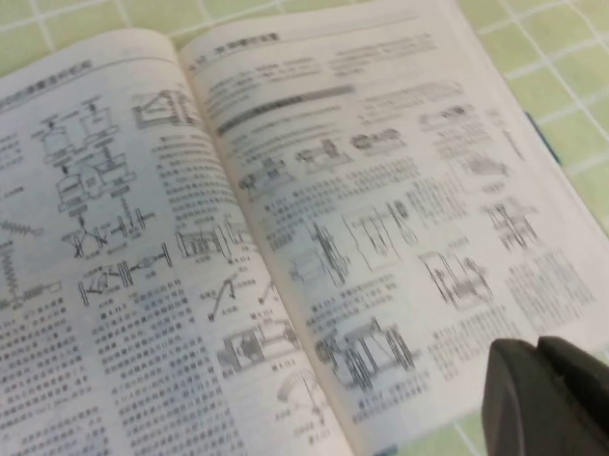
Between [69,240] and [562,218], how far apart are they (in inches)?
11.41

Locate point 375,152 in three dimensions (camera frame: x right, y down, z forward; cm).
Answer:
(4.4, -4.7, 36.2)

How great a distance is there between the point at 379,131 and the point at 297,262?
0.345ft

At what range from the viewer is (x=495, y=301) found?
1.076 ft

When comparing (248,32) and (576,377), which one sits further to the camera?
(248,32)

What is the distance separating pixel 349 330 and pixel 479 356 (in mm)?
70

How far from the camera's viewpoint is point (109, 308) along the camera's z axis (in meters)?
0.30

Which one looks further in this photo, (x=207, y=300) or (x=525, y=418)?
(x=207, y=300)

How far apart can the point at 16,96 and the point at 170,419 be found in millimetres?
218

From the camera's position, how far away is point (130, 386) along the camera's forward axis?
0.942 feet

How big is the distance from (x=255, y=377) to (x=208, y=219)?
0.09 meters

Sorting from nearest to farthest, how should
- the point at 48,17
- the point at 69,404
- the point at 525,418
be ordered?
1. the point at 525,418
2. the point at 69,404
3. the point at 48,17

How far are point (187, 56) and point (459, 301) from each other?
0.776ft

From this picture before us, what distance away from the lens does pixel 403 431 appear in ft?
0.95

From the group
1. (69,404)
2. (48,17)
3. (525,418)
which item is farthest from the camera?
(48,17)

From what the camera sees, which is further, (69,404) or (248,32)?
(248,32)

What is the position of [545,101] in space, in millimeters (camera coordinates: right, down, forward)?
(169, -89, 414)

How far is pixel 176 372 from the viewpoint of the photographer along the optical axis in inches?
11.35

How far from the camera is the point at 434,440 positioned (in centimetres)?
30.0

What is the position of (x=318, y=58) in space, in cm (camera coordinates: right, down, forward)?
(0.9, -11.4, 39.4)

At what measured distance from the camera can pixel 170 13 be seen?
0.42m

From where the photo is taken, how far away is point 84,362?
296 millimetres

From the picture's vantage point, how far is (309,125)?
0.37 metres
